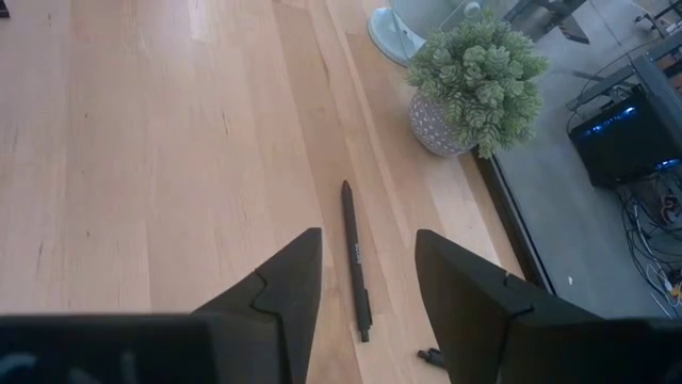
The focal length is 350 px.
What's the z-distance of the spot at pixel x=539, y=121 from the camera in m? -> 2.23 m
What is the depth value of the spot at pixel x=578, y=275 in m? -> 1.69 m
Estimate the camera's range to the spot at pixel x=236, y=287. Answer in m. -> 0.07 m
